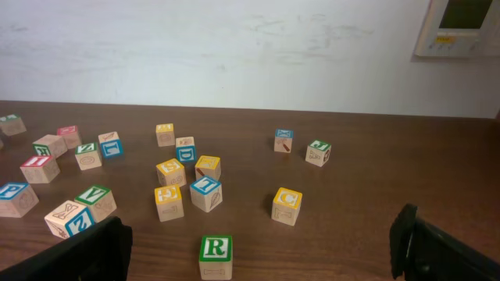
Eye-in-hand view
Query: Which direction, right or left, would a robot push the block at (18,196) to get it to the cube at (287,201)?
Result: right
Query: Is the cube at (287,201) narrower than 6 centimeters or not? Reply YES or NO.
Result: YES
